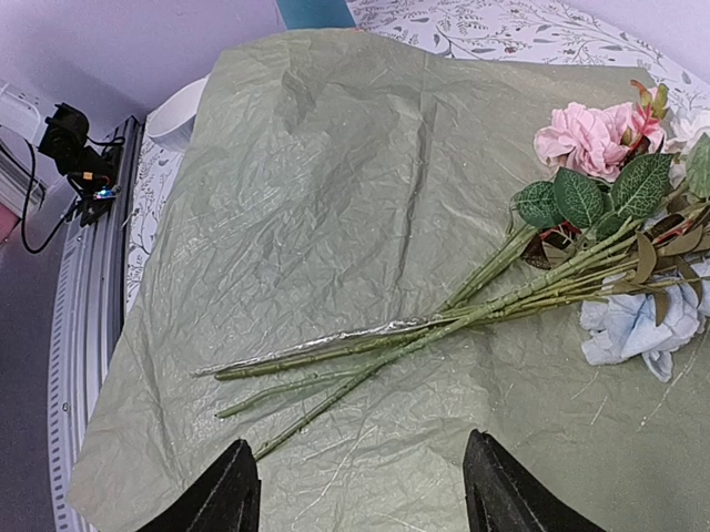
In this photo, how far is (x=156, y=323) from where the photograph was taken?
1.046ft

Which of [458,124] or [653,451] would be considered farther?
[458,124]

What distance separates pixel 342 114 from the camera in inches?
13.10

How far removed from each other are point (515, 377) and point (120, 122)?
33.71 inches

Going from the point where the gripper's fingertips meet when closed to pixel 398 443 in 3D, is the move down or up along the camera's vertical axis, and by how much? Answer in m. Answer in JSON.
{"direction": "down", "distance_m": 0.054}

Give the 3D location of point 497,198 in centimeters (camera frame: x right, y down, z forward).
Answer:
(11.0, -5.1, 27.9)

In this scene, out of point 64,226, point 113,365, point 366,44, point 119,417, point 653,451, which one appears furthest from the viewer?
point 64,226

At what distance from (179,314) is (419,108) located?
0.966 ft

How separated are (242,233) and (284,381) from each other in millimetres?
140

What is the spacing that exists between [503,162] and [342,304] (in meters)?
0.178

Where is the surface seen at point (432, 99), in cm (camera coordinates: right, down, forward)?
(7.4, -16.3, 34.3)

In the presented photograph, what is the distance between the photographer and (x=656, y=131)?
0.208 meters

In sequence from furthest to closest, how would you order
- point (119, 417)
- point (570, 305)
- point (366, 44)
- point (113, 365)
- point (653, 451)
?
1. point (366, 44)
2. point (113, 365)
3. point (119, 417)
4. point (570, 305)
5. point (653, 451)

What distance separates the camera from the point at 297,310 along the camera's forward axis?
27.9 centimetres

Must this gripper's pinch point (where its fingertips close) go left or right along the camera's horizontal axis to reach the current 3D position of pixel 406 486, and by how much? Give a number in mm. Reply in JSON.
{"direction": "right", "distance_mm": 27}

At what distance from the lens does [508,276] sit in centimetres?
24.3

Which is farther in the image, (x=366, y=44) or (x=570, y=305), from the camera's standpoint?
(x=366, y=44)

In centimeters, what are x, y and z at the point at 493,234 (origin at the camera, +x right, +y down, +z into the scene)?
(10.0, -2.2, 26.5)

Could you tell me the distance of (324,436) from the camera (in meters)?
0.227

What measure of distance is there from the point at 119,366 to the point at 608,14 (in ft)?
2.383

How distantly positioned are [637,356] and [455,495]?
0.449ft

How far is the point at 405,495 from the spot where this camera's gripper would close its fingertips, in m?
0.123

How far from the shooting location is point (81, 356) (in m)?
0.343

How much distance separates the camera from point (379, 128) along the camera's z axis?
32.7cm

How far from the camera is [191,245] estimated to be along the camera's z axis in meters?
0.339

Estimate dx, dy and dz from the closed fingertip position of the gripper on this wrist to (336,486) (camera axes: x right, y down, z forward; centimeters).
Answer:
(-1.4, 8.4, 11.2)

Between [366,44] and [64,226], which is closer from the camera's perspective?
[366,44]
